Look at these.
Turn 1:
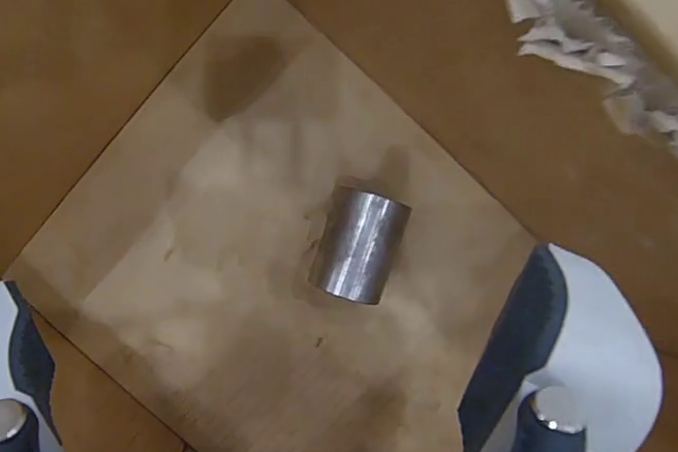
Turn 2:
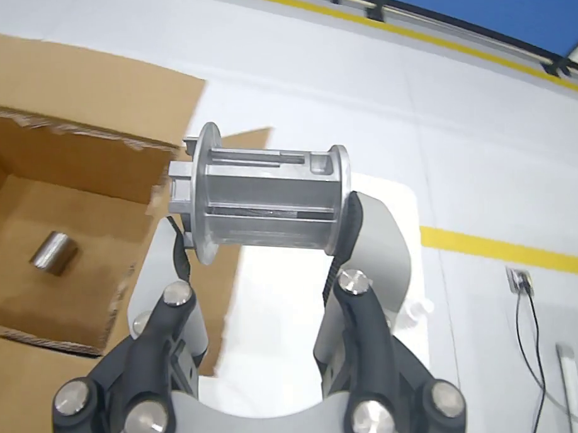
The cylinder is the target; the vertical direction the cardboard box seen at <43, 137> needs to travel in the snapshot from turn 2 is down.
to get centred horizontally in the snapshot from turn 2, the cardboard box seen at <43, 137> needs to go right.
